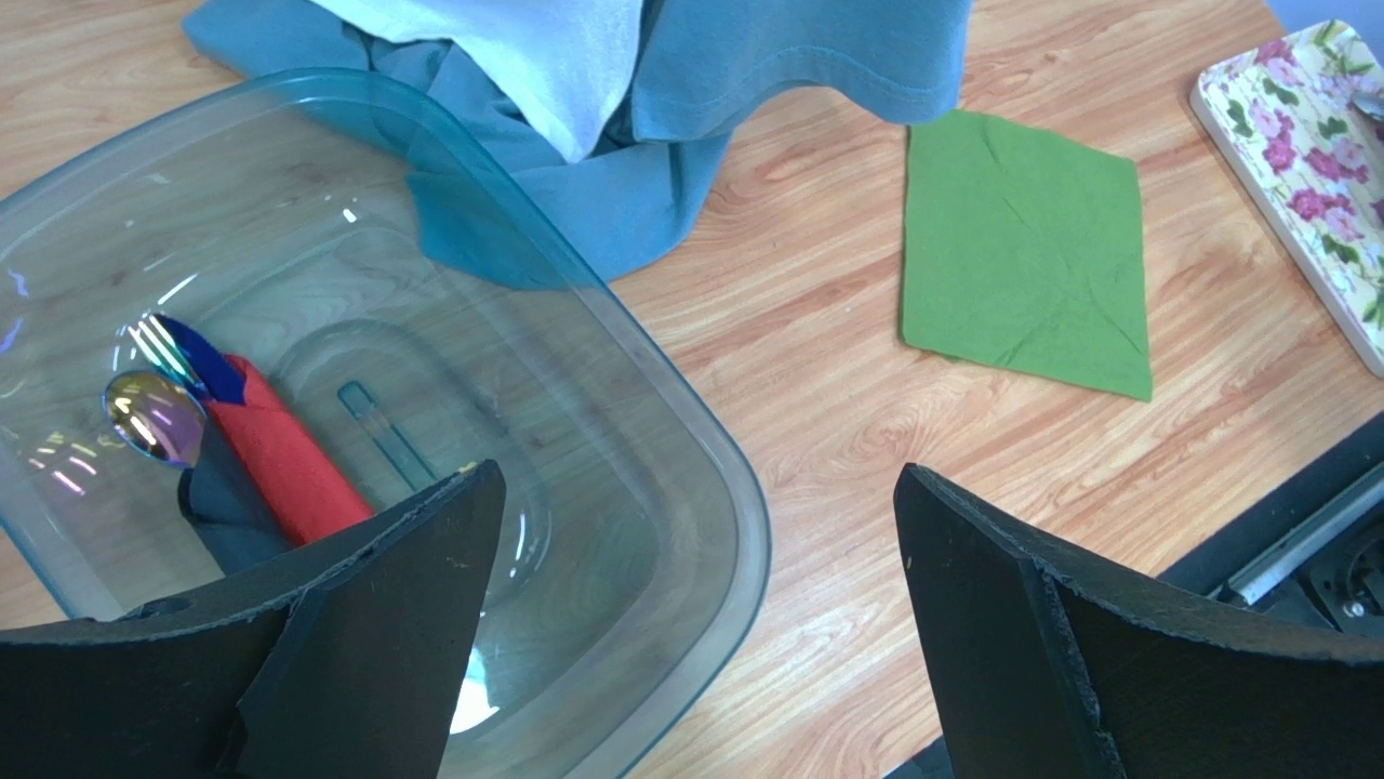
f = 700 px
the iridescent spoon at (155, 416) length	54 millimetres
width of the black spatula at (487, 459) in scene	Not visible
